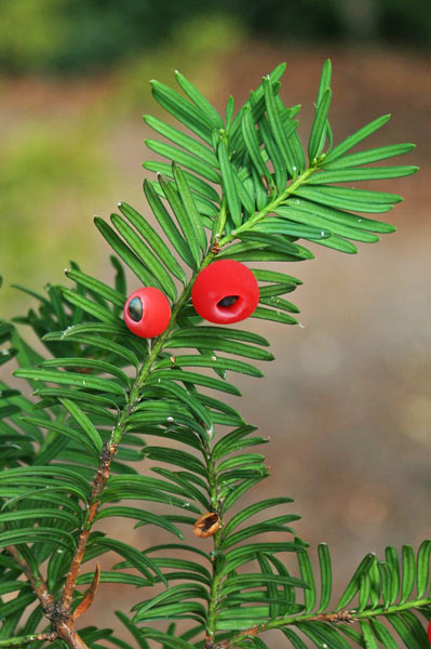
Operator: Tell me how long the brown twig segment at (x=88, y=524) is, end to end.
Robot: 29 mm
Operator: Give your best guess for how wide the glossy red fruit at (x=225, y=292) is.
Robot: 11 mm
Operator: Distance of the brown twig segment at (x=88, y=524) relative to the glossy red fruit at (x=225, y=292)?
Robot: 48 mm
